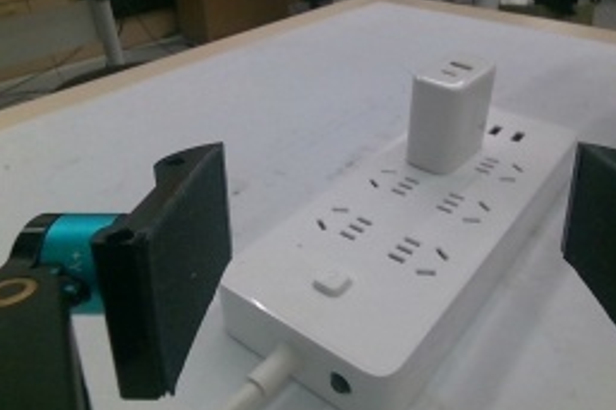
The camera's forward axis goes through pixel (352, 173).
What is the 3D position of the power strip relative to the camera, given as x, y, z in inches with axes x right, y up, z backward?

0.2, -1.7, -8.1

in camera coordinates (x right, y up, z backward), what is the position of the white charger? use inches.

1.8, 1.6, -9.7

